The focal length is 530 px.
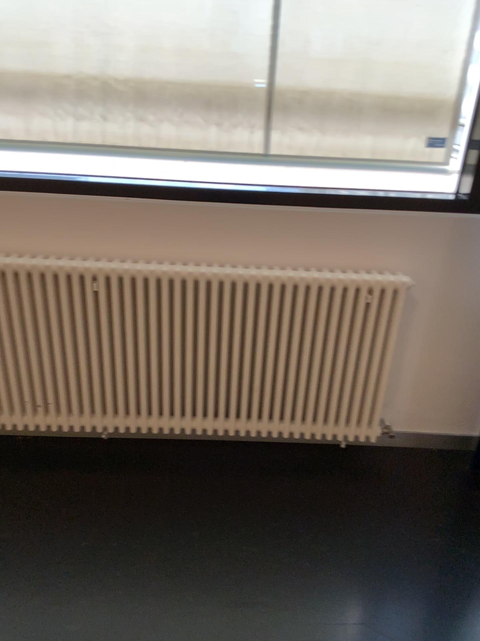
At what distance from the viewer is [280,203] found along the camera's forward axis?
6.35 ft

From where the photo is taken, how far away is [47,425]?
2197mm

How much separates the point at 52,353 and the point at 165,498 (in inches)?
28.0

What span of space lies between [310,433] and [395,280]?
76 centimetres

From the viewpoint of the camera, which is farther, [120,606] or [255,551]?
[255,551]

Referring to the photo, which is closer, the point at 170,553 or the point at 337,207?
the point at 170,553

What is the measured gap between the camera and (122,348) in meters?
2.10

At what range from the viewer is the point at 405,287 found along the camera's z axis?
2111mm

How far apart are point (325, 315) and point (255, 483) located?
2.41 ft

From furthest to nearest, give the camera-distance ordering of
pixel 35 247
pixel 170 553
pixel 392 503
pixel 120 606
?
pixel 392 503 > pixel 35 247 > pixel 170 553 > pixel 120 606

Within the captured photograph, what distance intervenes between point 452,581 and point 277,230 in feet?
4.45

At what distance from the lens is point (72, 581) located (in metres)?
1.69

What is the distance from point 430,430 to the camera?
244 cm

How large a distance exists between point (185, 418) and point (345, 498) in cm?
72

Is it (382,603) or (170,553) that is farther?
(170,553)

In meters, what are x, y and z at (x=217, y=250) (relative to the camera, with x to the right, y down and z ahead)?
(-0.08, -0.24, 2.00)

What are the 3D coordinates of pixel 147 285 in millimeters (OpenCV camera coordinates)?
(-346, -106, 2002)

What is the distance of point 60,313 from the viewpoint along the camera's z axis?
2.00 meters

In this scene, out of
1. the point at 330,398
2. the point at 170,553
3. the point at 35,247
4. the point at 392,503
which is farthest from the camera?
the point at 330,398

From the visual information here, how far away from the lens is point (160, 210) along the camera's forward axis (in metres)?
1.95

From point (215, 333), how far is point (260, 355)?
0.21 meters

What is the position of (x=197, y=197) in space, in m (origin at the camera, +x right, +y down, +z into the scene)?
(-0.15, -0.42, 1.93)

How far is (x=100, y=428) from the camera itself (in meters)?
2.22
